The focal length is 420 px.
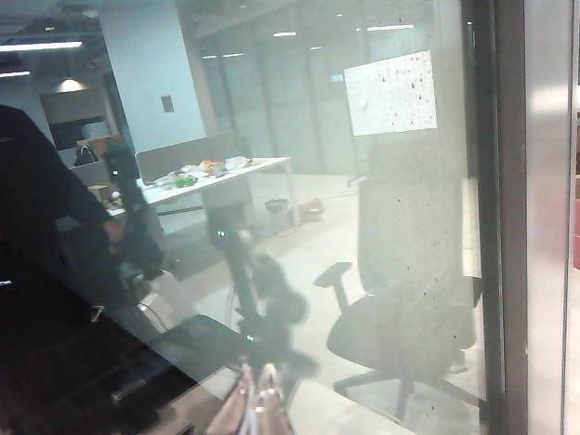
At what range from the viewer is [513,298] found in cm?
72.8

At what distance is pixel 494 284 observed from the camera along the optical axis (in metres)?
0.74

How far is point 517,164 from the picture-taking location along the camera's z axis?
64.9 centimetres

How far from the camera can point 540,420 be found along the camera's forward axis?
2.766ft

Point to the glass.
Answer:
(298, 133)

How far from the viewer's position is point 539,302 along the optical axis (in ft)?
2.48

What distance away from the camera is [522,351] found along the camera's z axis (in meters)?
0.75

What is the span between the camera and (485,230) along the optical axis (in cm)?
71.1
